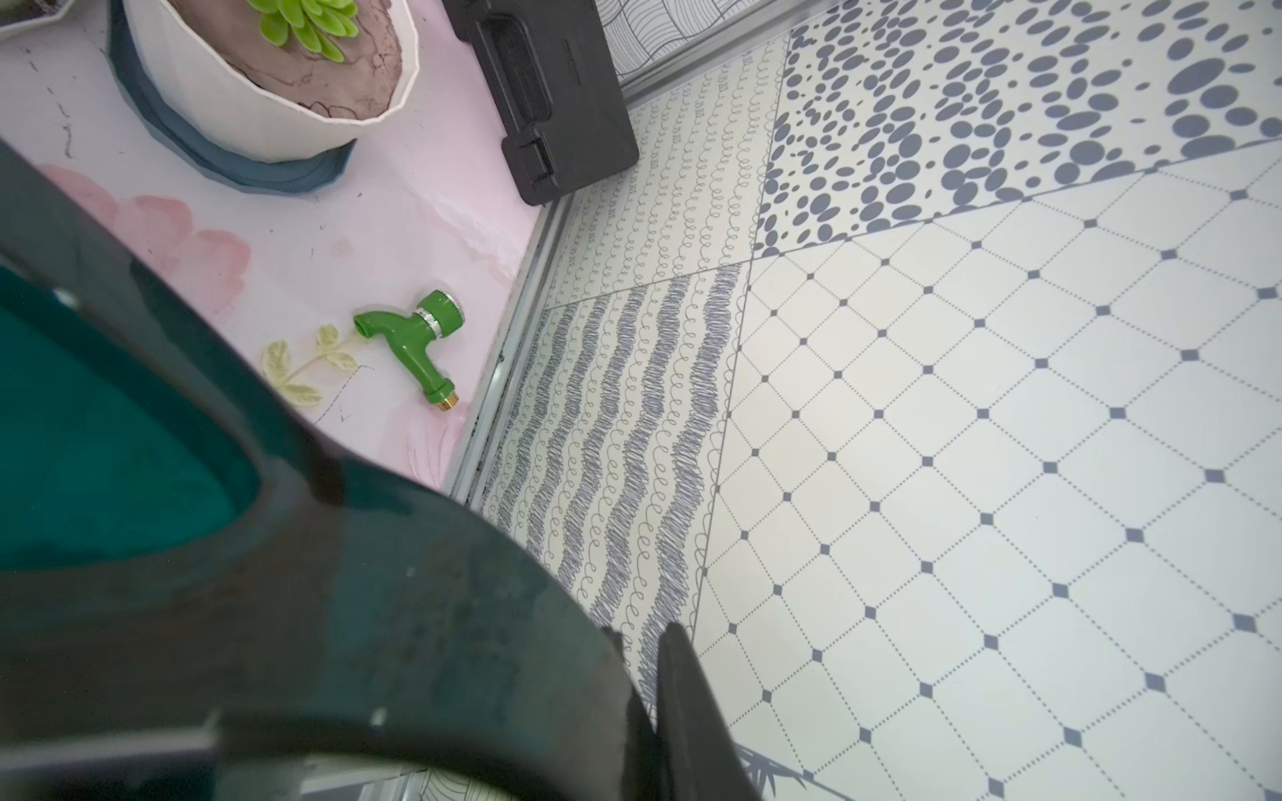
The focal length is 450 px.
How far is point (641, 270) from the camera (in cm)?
52.4
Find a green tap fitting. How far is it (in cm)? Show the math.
Pixel: (409, 339)
Endpoints: (402, 363), (458, 305)
Size in the image = √((458 - 402)² + (363 - 305)²) = 81 px
Physical size ≈ 7.0 cm
Distance from the camera = focal length × physical size / size in the image = 450 × 7.0 / 81 = 38.9 cm
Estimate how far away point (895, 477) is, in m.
0.286
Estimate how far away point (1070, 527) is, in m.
0.231
